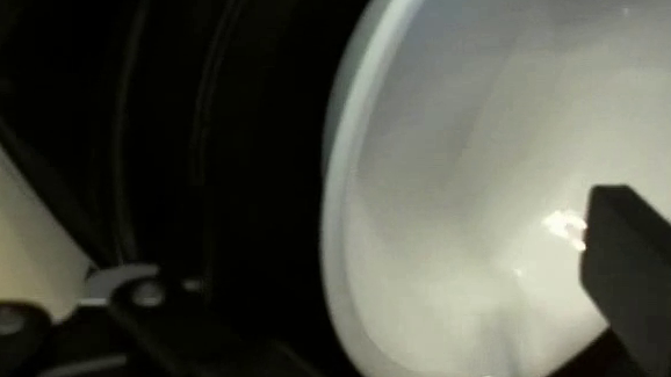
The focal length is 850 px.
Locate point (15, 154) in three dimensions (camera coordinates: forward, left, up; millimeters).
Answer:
(157, 61, 6)

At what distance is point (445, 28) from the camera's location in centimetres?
19.0

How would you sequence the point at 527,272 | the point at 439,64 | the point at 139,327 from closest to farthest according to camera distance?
the point at 139,327
the point at 439,64
the point at 527,272

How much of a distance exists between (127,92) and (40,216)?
7.4 cm

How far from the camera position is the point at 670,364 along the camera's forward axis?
0.14m

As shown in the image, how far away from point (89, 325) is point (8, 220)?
0.10 meters

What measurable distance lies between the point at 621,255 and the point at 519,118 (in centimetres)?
6.9

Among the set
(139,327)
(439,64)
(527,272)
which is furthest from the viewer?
(527,272)

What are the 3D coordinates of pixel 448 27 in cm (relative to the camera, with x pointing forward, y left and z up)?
(19.1, -2.5, 3.6)

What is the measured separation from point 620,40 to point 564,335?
7.4cm

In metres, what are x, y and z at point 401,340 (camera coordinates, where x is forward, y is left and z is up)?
(0.194, -0.014, -0.033)

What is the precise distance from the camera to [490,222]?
22.1 centimetres

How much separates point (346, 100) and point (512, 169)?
78 mm

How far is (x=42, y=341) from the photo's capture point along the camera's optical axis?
107 mm

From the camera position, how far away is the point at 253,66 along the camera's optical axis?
165 mm

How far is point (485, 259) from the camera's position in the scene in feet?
0.72

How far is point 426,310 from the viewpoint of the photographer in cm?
20.6

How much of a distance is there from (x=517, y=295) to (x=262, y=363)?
0.13m

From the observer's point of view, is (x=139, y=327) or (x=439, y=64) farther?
(x=439, y=64)

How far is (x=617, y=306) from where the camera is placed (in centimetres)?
15.6

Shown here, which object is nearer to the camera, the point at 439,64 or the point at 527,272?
the point at 439,64

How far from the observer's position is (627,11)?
0.21m
